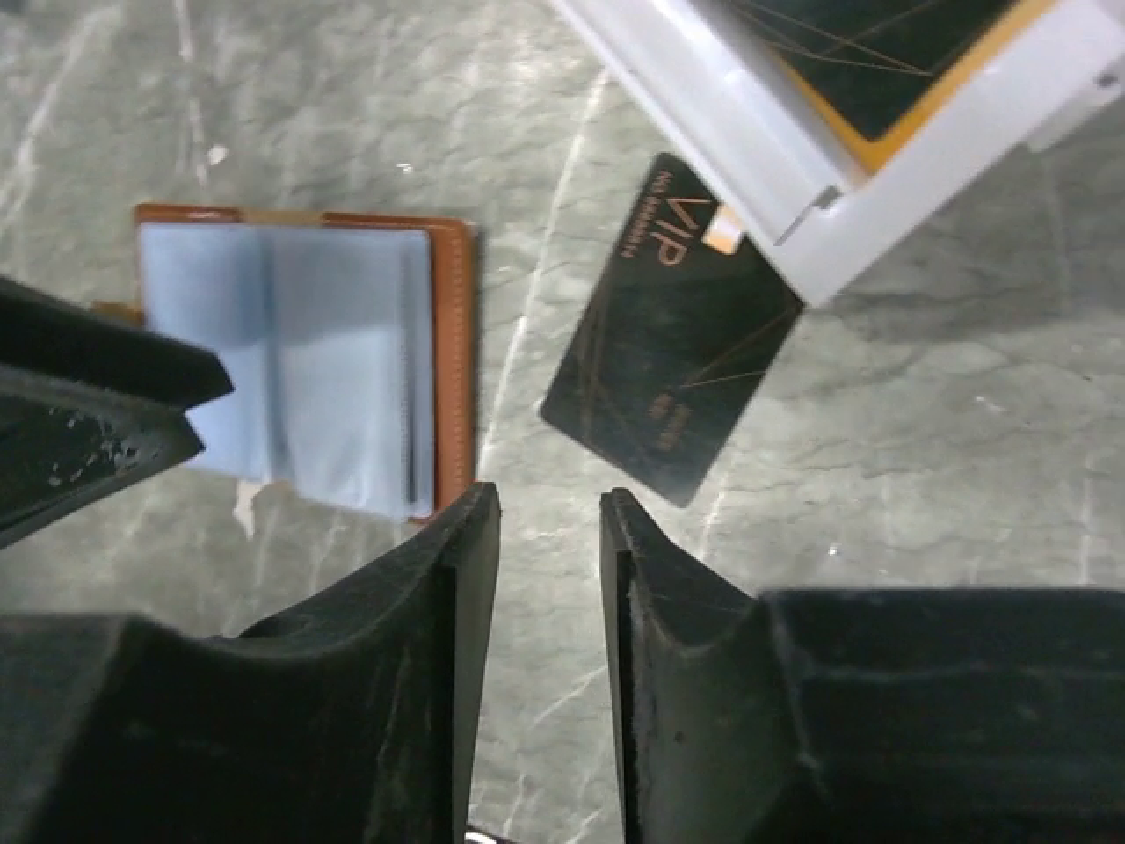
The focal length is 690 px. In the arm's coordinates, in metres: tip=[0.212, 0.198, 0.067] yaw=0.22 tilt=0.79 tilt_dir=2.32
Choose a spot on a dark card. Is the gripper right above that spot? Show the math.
Dark card: at (686, 326)
Where the gripper would land: (656, 436)
Gap right in the picture ~ 0.008 m
Gap up in the picture ~ 0.032 m
Picture right, in the arm's axes = (cos(yaw), sin(yaw)) = (cos(0.22), sin(0.22)) = (0.976, 0.218)
Picture up, in the arm's axes = (-sin(yaw), cos(yaw)) = (-0.218, 0.976)
Move = gap right * picture right + gap up * picture up = 0.008 * (0.976, 0.218) + 0.032 * (-0.218, 0.976) = (0.001, 0.033) m
Goal = tip + move = (0.212, 0.198) + (0.001, 0.033) = (0.213, 0.231) m
Length of the move = sqrt(0.001**2 + 0.033**2) = 0.033 m
Lined up (within 0.02 m)? 0.033 >= 0.02, so no
